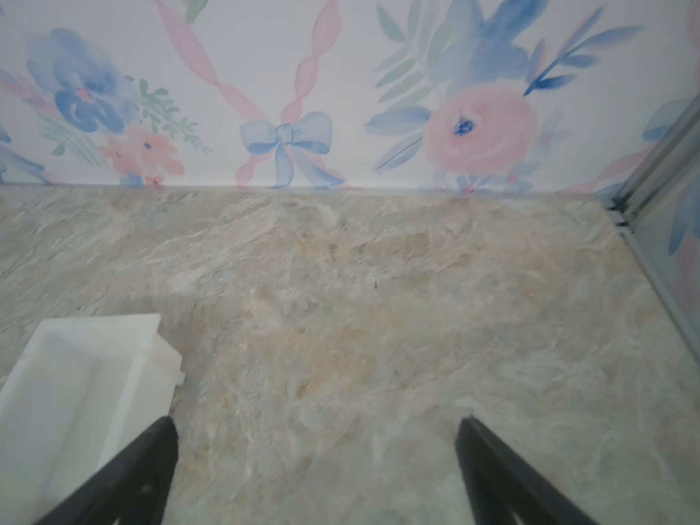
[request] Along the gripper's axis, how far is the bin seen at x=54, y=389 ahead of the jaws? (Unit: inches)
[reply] About 5.5 in.
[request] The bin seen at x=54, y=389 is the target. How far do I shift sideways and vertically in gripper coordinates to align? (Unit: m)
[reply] 0.265 m to the left; 0.140 m down.
